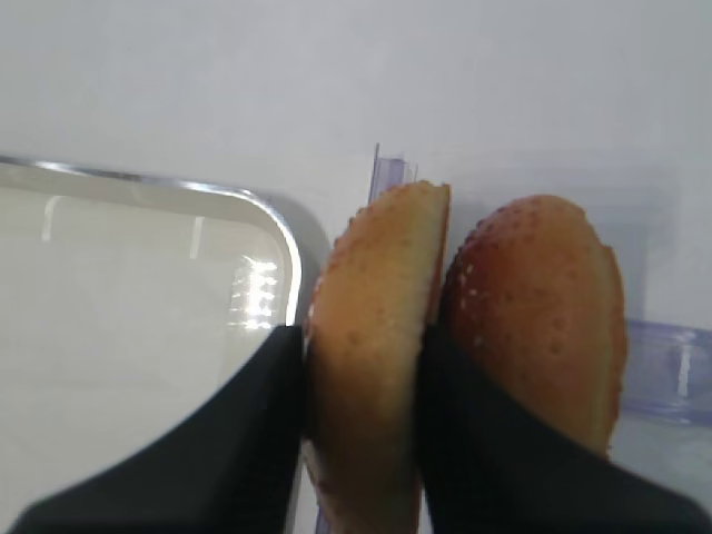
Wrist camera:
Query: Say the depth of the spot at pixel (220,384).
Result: Along the camera's viewing axis, the spot at pixel (220,384) is 21.1 centimeters out.
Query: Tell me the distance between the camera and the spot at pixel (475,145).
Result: The camera is separated from the spot at pixel (475,145) by 20.7 centimeters.
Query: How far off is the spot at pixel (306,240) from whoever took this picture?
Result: From the lens, the spot at pixel (306,240) is about 21.1 centimeters away.
